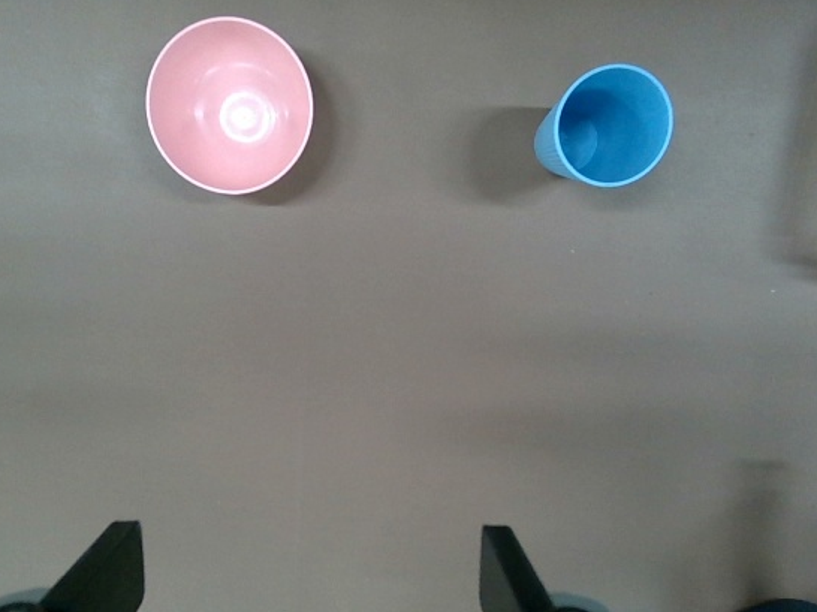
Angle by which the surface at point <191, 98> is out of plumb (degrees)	49
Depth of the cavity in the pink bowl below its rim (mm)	39
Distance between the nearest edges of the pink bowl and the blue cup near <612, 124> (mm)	178
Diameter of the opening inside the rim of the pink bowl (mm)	125
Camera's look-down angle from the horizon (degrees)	80
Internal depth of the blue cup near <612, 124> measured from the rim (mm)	105
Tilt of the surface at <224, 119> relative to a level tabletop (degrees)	10
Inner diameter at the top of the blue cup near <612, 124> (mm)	75
